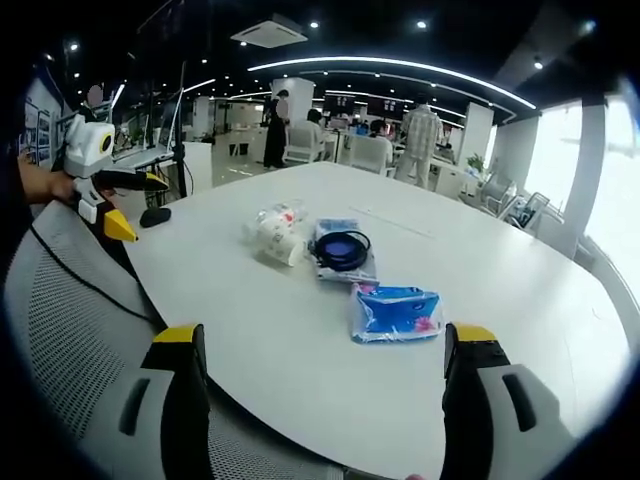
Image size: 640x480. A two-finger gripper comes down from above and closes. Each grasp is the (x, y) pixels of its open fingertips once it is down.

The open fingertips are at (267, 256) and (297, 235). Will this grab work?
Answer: Yes

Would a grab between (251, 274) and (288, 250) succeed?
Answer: No

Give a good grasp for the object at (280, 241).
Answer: [[277, 263], [309, 243]]

